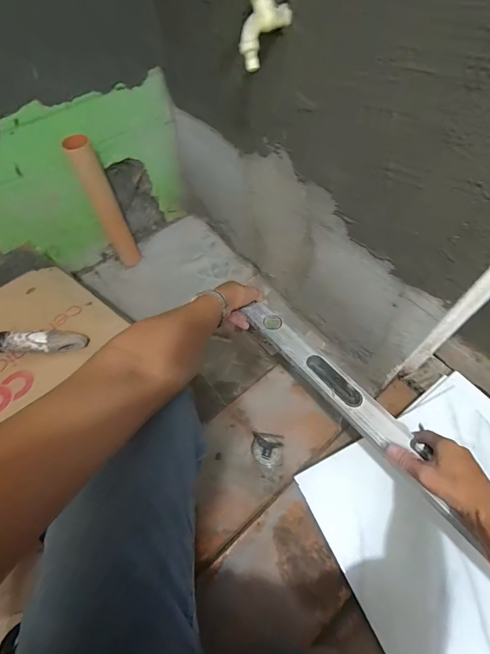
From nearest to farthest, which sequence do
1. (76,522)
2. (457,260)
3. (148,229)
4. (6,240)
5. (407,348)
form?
(76,522), (457,260), (407,348), (6,240), (148,229)

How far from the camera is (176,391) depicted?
34.8cm

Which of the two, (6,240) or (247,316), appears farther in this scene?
(6,240)

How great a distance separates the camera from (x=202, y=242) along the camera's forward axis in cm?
99.5

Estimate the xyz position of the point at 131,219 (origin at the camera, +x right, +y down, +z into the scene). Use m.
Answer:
(-0.322, -0.305, 0.943)

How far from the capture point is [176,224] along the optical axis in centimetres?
100.6

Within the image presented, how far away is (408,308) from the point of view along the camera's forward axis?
54.2 centimetres

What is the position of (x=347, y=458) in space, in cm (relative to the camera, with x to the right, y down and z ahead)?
(19.9, 25.5, 64.5)

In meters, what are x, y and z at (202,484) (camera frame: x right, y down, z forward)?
(-0.084, 0.313, 0.660)

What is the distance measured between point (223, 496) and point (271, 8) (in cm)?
77.2

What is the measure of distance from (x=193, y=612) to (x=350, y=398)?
1.145ft

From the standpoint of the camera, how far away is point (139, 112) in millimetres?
772

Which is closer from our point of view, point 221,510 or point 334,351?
point 221,510

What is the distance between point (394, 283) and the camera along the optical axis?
53.9 centimetres

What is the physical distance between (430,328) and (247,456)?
421 millimetres

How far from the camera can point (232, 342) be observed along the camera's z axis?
2.707 feet

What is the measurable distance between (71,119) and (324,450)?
86.5 cm

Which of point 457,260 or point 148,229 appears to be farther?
point 148,229

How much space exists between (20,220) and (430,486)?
3.068 ft

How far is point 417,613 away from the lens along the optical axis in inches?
21.17

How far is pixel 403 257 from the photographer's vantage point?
49.5cm

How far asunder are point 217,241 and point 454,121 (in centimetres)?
71.1

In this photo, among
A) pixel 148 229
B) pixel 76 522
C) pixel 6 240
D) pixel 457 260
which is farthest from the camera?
pixel 148 229
